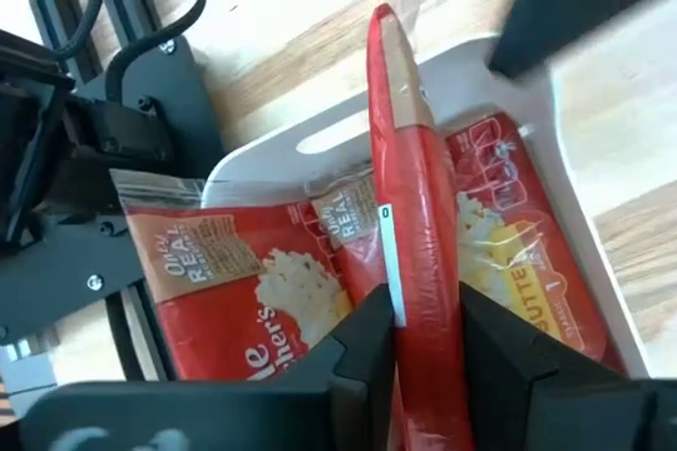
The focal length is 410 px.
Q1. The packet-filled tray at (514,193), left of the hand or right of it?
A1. right

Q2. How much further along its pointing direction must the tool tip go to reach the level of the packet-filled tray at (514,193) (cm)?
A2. 8.7

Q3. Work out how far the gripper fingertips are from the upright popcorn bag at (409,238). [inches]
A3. 1.1

